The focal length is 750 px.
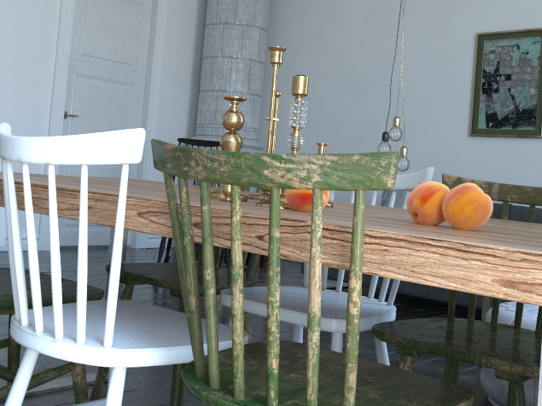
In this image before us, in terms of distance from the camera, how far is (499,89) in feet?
19.3

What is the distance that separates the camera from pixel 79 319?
137cm

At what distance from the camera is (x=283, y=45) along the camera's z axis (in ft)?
23.5

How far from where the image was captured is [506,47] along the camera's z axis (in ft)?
19.2

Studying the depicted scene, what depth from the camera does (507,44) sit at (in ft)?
19.1

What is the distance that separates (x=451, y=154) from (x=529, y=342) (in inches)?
173

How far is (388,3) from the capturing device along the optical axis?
6.47 meters

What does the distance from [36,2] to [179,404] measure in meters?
4.46

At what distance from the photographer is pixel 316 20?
694 centimetres

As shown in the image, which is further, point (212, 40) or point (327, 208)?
point (212, 40)

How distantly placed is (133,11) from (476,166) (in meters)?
3.23

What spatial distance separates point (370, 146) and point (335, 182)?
5613 millimetres

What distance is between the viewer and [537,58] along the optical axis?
18.7 ft

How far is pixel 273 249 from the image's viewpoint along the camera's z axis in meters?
1.08

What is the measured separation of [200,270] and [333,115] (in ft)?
14.7

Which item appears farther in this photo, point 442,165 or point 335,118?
point 335,118

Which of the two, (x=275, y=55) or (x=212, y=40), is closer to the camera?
(x=275, y=55)

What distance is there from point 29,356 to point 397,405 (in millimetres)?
790

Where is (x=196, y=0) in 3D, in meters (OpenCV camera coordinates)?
(-0.72, -1.97, 7.14)

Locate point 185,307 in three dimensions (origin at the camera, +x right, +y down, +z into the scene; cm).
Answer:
(-14, 18, 128)

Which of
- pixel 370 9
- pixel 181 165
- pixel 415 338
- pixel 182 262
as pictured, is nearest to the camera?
pixel 181 165

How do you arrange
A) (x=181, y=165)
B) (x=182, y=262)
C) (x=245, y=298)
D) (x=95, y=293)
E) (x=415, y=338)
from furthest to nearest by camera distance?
(x=245, y=298) > (x=95, y=293) > (x=415, y=338) > (x=182, y=262) > (x=181, y=165)

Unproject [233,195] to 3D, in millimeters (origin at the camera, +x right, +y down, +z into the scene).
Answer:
(-55, -11, 1104)
